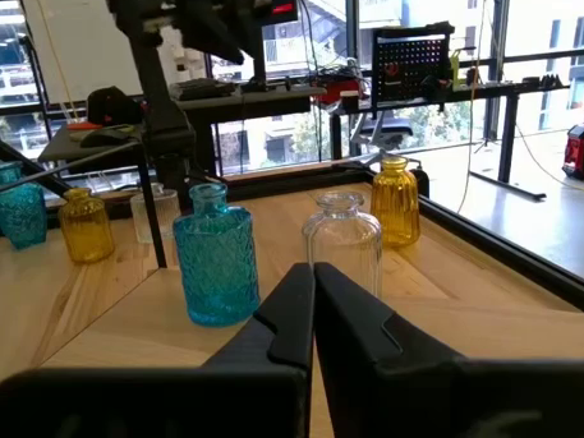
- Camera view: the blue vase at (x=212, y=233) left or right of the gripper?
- Confirmed: left.
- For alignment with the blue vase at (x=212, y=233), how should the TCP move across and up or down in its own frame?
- Go 2.3 in to the left and 2.9 in down.
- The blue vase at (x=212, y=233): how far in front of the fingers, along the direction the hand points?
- 7.7 in more.
